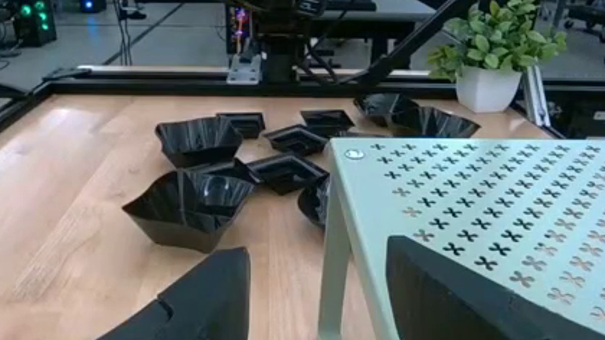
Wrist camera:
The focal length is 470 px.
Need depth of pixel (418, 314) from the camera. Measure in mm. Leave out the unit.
89
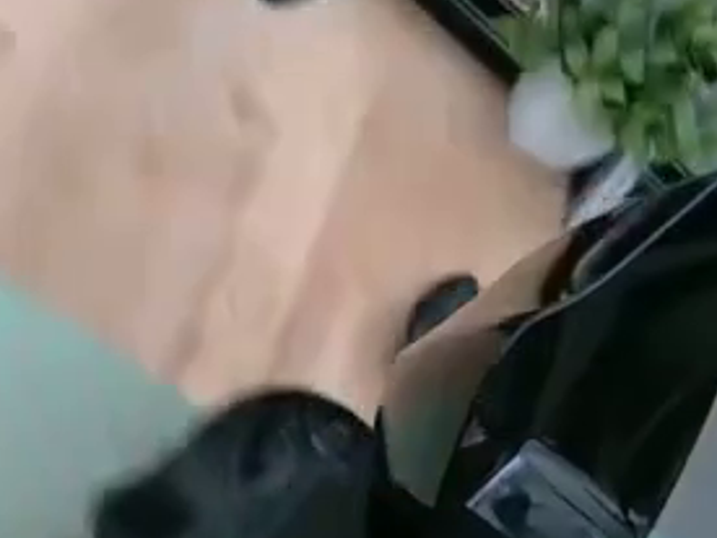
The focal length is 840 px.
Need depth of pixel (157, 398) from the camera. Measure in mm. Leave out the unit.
218
